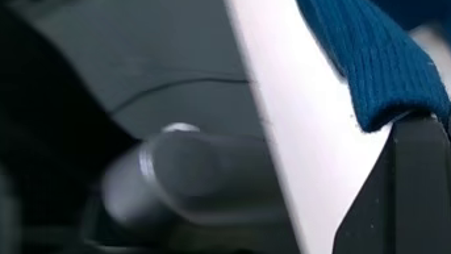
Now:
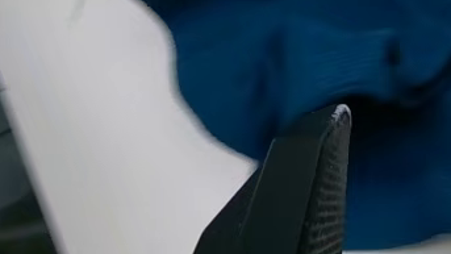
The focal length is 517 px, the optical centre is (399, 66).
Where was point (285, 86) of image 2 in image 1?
out of view
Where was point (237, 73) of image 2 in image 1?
out of view
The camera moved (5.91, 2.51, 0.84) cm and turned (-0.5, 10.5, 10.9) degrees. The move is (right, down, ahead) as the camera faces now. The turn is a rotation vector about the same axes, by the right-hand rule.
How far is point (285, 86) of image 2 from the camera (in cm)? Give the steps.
In image 1: out of view, so can't triangulate
Depth by eye ≈ 15.3 cm
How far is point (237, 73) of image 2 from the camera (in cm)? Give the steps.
In image 1: out of view, so can't triangulate
Depth by eye ≈ 17.0 cm
